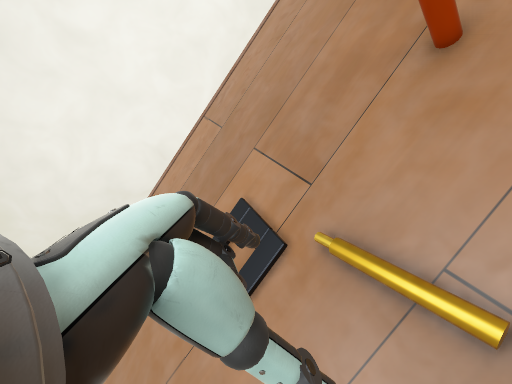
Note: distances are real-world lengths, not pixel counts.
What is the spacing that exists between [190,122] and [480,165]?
2.671 meters

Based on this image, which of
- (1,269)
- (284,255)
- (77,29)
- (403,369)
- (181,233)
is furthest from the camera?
(77,29)

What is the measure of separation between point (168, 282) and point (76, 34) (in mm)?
2623

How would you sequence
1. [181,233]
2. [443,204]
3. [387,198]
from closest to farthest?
1. [181,233]
2. [443,204]
3. [387,198]

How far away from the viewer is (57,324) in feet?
0.139

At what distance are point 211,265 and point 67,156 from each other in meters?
2.759

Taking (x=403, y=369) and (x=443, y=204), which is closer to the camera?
(x=403, y=369)

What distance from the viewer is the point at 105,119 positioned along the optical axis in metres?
2.275

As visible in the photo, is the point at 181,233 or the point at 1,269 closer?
the point at 1,269

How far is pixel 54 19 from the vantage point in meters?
1.870

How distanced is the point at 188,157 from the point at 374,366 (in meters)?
0.485

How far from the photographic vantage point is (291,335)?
22.3 cm

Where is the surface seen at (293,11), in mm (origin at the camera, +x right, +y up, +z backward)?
(72, 345, -489)

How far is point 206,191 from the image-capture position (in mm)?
437

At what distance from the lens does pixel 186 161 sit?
555 mm

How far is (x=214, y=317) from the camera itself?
2.93 inches

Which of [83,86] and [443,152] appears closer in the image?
[443,152]

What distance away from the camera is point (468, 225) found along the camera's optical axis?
0.554 feet

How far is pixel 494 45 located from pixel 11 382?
1.029 feet

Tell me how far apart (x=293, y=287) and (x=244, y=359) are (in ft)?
0.558

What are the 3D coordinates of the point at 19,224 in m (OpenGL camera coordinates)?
(-2.138, -0.294, -2.316)

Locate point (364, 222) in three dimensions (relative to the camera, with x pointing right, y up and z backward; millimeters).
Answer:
(93, -26, -219)

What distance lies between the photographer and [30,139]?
2097mm
